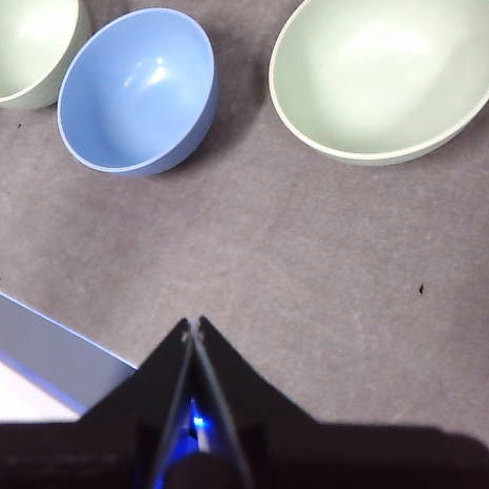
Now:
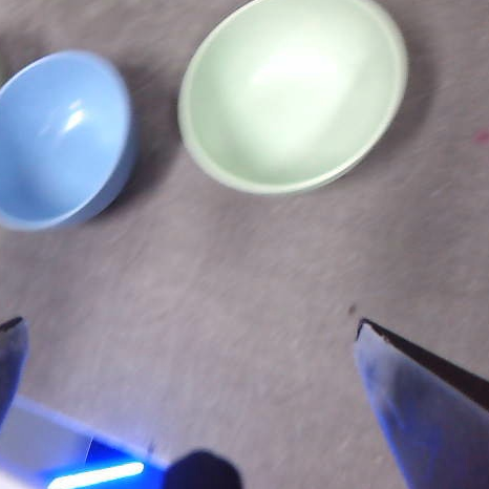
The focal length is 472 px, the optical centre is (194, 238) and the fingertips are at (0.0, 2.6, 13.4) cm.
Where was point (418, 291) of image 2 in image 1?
out of view
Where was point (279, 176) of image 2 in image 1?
[361, 147]
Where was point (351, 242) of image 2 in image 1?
[428, 222]
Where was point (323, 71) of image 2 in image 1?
[417, 47]
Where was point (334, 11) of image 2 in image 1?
out of view
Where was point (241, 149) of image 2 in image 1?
[323, 118]
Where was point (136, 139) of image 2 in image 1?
[217, 99]
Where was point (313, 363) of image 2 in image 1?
[373, 336]
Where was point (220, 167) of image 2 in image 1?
[301, 132]
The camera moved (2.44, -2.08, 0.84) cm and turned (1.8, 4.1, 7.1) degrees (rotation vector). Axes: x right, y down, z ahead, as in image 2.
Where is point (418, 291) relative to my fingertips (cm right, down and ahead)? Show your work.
Match in image 1: out of view, so can't triangulate
Depth by eye ≈ 29.0 cm
Right of the camera = (x - centre x) · depth / focal length = (418 - 194) · 29.0 / 472 = 13.8 cm
Down from the camera = (y - centre y) · depth / focal length = (291 - 238) · 29.0 / 472 = 3.3 cm
Offset = (right, down, depth) - fingertips = (13.8, 3.3, 29.0) - (0.0, 2.6, 13.4) = (13.8, 0.7, 15.6) cm
Between the fingers? no
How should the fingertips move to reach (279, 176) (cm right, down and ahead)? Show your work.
Match in image 1: (361, 147)
Lens distortion: small
Corrected for the turn = (361, 147) rotated by (-1.8, -4.1, -7.1) degrees = (312, 147)
Disparity in x = 312 - 279 = 33 px
Pixels from centre = 312 - 194 = 118 px
Depth = (focal length · move right - pixels from centre · move ahead) / disparity = (472 · 2.44 - 118 · 0.84) / 33 = (1151.68 - 99.12) / 33 = 1052.56 / 33 = 31.9 cm
Right of the camera = (x - centre x) · depth / focal length = (279 - 194) · 31.9 / 472 = 5.7 cm
Down from the camera = (y - centre y) · depth / focal length = (176 - 238) · 31.9 / 472 = -4.2 cm
Offset = (right, down, depth) - fingertips = (5.7, -4.2, 31.9) - (0.0, 2.6, 13.4) = (5.7, -6.8, 18.5) cm
Between the fingers? no
